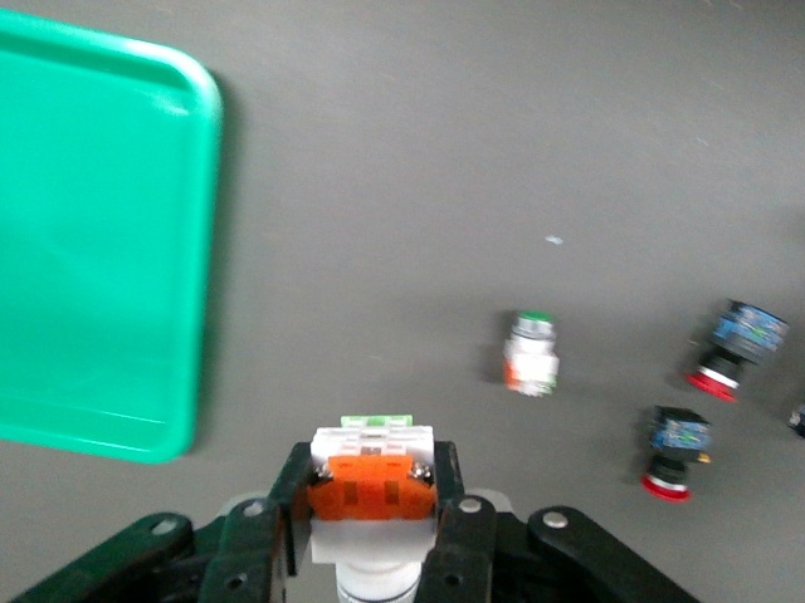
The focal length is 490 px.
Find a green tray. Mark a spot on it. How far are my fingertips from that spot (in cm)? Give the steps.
Where the fingertips would meet: at (375, 490), depth ≈ 16.4 cm
Green tray: at (110, 118), depth ≈ 36.7 cm
Ahead = object depth − fingertip depth = 36.7 − 16.4 = 20.3 cm
Right of the fingertips ≈ -21.5 cm
Down from the fingertips ≈ -20.5 cm
Straight-line distance = √(ahead² + right² + down²) = √(20.3² + (-21.5)² + (-20.5)²) = 36.0 cm
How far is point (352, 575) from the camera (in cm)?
15.8
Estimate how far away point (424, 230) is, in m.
0.390
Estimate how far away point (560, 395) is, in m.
0.428
